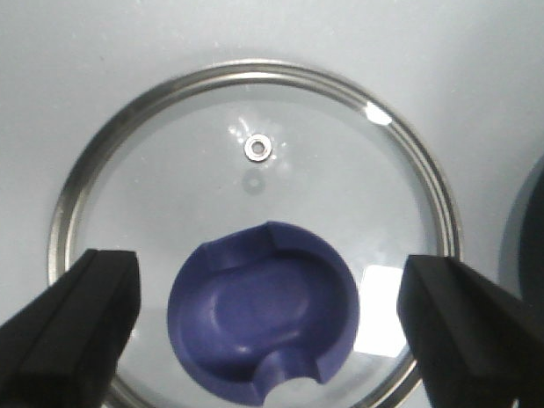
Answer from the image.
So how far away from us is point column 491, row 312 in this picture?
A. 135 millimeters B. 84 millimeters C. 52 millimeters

B. 84 millimeters

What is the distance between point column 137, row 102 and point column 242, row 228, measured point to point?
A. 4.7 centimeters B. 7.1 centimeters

B. 7.1 centimeters

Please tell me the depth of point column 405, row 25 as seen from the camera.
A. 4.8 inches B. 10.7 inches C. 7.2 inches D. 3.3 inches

C. 7.2 inches

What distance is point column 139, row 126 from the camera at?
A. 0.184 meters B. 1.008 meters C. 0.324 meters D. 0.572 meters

A. 0.184 meters

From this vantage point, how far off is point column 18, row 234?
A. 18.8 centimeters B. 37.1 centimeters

A. 18.8 centimeters

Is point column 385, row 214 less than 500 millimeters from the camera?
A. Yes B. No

A. Yes

